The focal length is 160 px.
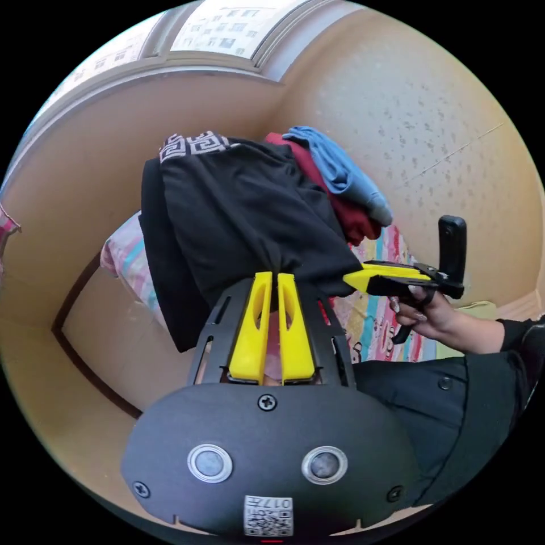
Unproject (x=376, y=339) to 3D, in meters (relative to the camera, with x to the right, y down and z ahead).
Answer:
(0.544, 0.327, 0.719)

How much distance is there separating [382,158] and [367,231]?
4.564 ft

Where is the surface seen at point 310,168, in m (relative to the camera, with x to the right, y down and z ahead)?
(0.077, -0.235, 0.293)

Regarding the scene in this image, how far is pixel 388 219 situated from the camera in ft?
0.991

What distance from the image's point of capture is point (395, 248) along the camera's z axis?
4.029 ft

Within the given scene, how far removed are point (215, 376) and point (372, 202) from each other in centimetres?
35.4

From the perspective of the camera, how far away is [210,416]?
0.132ft

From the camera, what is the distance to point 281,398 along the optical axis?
0.047 metres

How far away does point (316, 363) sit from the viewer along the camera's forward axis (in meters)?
0.066

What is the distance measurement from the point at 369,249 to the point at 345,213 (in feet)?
2.472

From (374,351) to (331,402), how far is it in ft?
2.902

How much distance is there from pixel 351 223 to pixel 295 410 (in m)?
0.330

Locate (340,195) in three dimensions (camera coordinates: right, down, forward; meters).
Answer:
(0.125, -0.156, 0.262)

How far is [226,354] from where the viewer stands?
2.63 inches

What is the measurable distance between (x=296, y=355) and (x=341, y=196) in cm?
29.9

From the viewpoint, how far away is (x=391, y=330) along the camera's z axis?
837 millimetres

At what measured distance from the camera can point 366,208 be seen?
0.277m

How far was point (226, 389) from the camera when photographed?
1.93 inches
